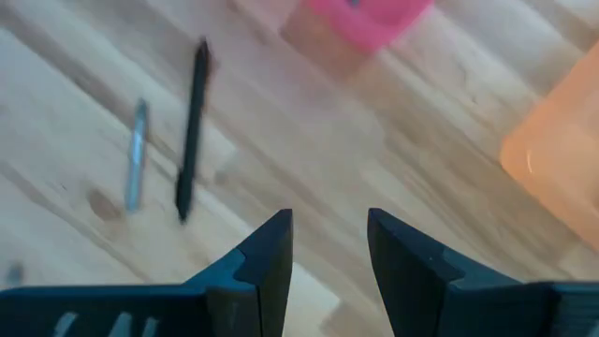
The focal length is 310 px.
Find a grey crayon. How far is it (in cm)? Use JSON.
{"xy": [138, 139], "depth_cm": 24.4}
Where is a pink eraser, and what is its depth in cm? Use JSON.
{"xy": [369, 21], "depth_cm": 23.5}
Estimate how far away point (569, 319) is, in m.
0.036
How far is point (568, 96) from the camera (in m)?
0.234
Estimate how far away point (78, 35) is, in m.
0.242
